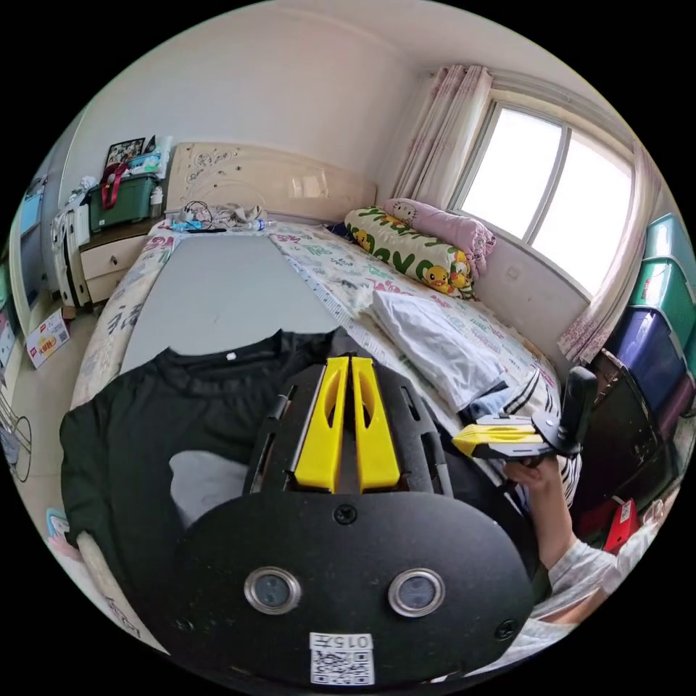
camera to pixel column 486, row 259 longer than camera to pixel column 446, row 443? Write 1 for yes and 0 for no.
1
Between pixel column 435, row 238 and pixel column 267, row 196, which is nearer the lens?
pixel column 435, row 238
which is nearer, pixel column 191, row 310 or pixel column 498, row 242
pixel column 191, row 310
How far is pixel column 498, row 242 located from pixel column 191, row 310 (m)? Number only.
1.98
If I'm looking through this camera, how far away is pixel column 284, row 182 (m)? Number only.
1.43
